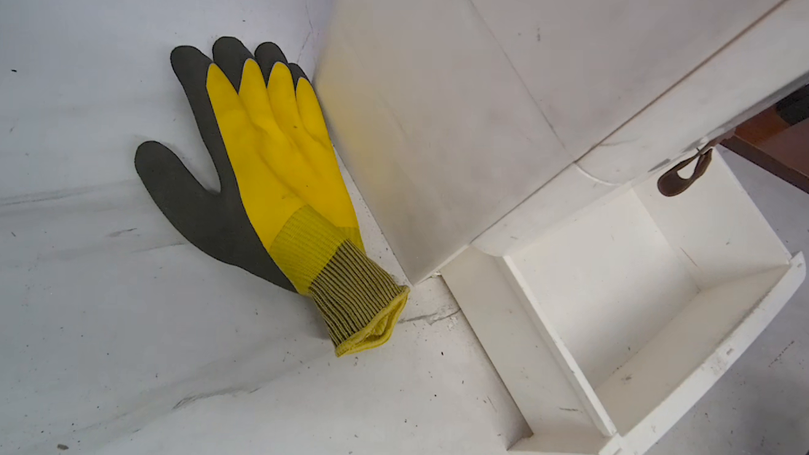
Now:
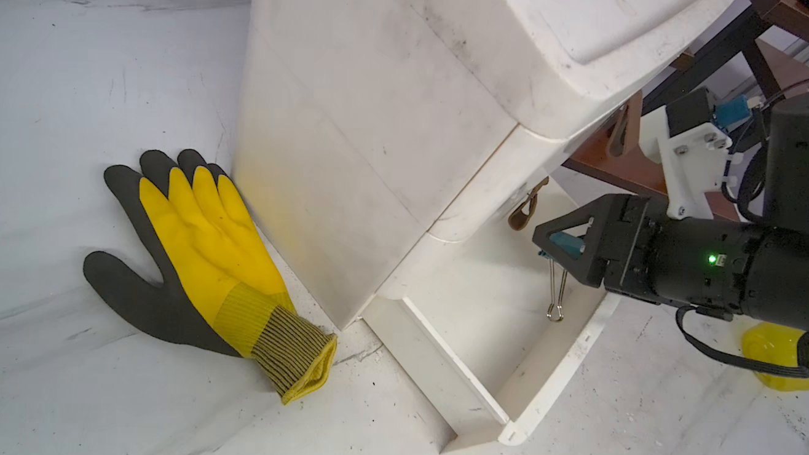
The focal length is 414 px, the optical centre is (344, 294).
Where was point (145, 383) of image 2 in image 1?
[186, 301]
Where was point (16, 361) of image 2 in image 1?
[53, 249]
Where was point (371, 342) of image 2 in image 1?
[446, 305]
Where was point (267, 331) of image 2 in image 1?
[330, 268]
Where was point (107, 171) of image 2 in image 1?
[174, 52]
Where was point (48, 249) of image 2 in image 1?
[102, 132]
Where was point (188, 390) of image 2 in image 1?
[232, 318]
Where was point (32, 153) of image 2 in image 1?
[98, 22]
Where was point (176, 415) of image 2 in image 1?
[215, 343]
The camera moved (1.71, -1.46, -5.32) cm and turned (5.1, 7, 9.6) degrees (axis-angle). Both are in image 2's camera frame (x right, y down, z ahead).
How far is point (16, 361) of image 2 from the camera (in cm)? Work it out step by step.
Match in image 1: (53, 249)
Lens distortion: small
Corrected for the turn = (53, 249) rotated by (-5.1, -7, -9.6) degrees = (-30, 342)
Disparity in x = -30 − 16 = -46 px
Pixels from centre = -30 − 344 = -374 px
Depth = (focal length × move right − pixels from centre × move ahead) ÷ disparity = (414 × 1.71 − (-374) × (-5.32)) ÷ (-46) = (707.94 − 1989.68) ÷ (-46) = -1281.74 ÷ (-46) = 27.9 cm
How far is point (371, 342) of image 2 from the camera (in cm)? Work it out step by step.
Match in image 1: (446, 305)
Lens distortion: small
Corrected for the turn = (446, 305) rotated by (-5.1, -7, -9.6) degrees = (398, 329)
Disparity in x = 398 − 371 = 27 px
Pixels from centre = 398 − 344 = 54 px
Depth = (focal length × move right − pixels from centre × move ahead) ÷ disparity = (414 × 1.71 − 54 × (-5.32)) ÷ 27 = (707.94 − (-287.28)) ÷ 27 = 995.22 ÷ 27 = 36.9 cm
